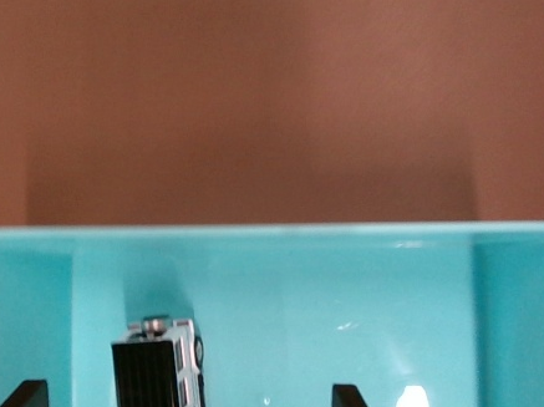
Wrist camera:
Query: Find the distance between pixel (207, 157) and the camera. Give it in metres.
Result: It's 0.361 metres away.
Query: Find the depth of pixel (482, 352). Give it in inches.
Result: Somewhere near 12.8 inches.
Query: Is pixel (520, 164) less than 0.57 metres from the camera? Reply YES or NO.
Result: YES
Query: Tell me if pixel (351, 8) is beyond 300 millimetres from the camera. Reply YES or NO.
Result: YES
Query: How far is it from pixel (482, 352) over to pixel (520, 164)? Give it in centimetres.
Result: They're about 12.7 centimetres apart.
